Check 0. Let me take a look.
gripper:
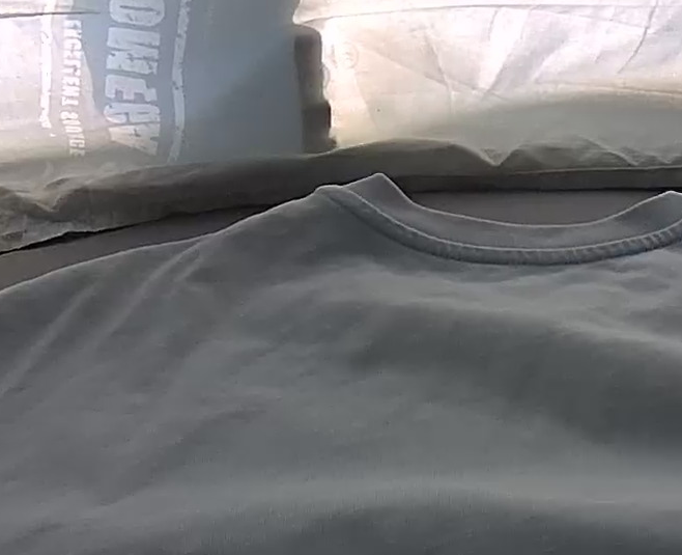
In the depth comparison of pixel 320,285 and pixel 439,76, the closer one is pixel 320,285.
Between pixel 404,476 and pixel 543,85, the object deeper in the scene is pixel 543,85.
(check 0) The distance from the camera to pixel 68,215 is 0.400 metres.
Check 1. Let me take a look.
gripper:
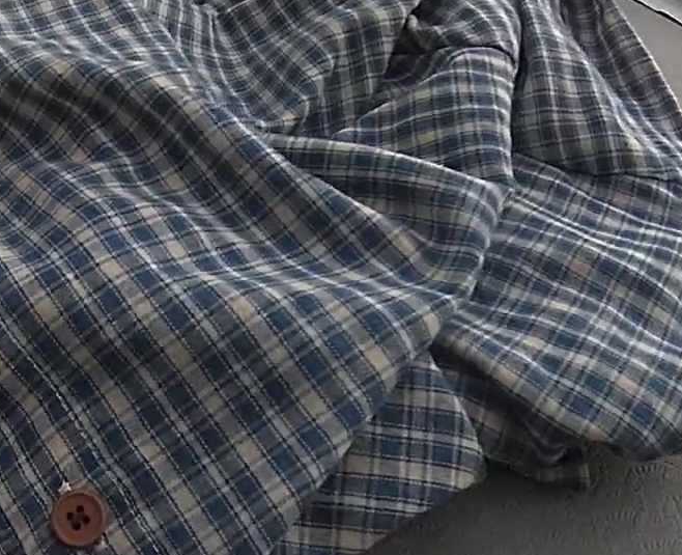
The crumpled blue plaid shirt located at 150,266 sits 0.183 metres from the camera.
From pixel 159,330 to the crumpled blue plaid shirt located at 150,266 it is 0.018 metres.
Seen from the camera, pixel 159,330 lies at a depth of 0.174 metres.
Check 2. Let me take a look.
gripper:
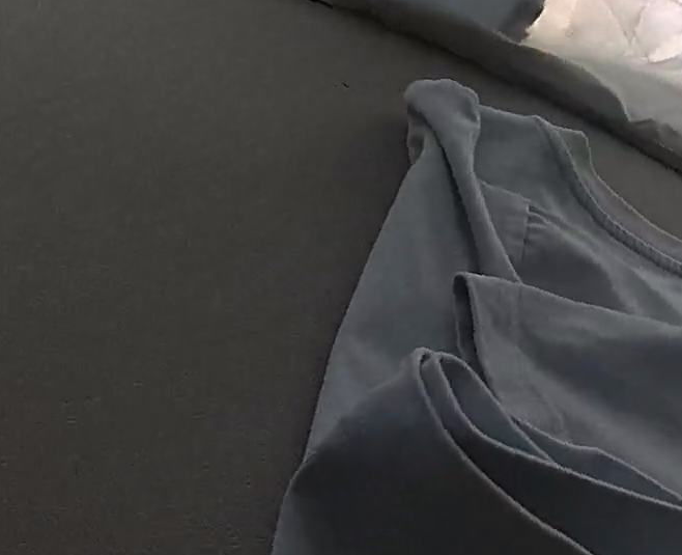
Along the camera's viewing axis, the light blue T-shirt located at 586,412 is 0.245 metres out.
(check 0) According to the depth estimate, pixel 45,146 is 0.409 metres from the camera.
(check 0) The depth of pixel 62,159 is 0.414 metres.
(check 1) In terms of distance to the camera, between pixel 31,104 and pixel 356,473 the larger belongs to pixel 31,104.
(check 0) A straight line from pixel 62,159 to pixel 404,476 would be 0.307 metres long.
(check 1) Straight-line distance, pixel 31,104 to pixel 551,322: 0.166 metres.
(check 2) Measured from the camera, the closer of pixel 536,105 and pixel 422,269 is pixel 422,269.
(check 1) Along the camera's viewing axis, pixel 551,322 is 0.209 metres out.
